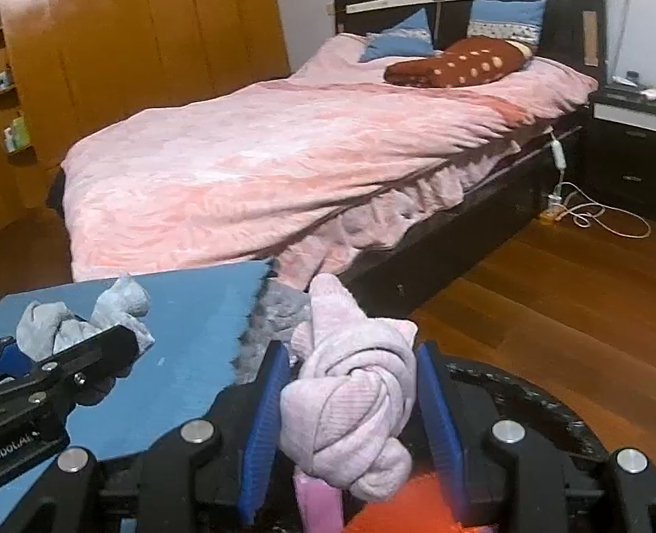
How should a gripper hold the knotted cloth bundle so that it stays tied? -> Squeeze it gently around its thick middle and avoid tugging on the loose ends.
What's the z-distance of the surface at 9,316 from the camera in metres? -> about 0.602 meters
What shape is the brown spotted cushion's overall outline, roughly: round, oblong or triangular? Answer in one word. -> Oblong
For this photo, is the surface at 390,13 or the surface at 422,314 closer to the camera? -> the surface at 422,314
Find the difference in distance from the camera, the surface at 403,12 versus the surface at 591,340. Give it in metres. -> about 1.229 meters
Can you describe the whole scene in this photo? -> A bedroom with a wooden floor has a dark-framed bed covered by a rumpled pink blanket, with blue cushions and a brown spotted one near the headboard. In the foreground, black gripper jaws with blue pads are around a knotted pale cloth, beside a blue surface. Another gripper on the left is at a bunched greyish cloth.
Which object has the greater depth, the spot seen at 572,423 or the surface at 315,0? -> the surface at 315,0
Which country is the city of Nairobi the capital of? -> Kenya
